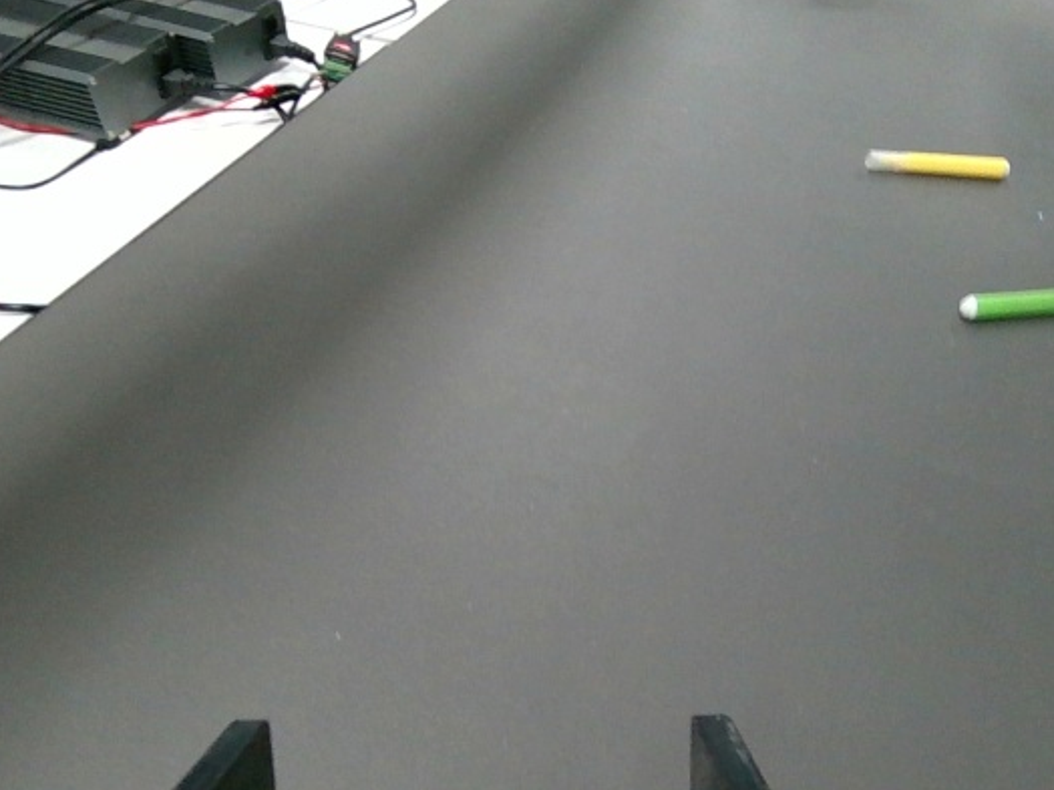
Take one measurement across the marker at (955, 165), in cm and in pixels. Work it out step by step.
Actual size ≈ 12.9 cm
Endpoints: (865, 159), (1008, 169)
Size in the image = √((1008 − 865)² + (169 − 159)²) = 143 px
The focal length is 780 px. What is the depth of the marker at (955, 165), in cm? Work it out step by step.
Distance = focal length × actual size ÷ size in the image = 780 × 12.9 ÷ 143 = 70.4 cm
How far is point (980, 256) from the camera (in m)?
0.64
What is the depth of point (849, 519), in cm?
44.9
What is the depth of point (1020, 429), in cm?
50.6
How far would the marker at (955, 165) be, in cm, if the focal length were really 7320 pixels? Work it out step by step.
Distance = focal length × actual size ÷ size in the image = 7320 × 12.9 ÷ 143 = 660.3 cm
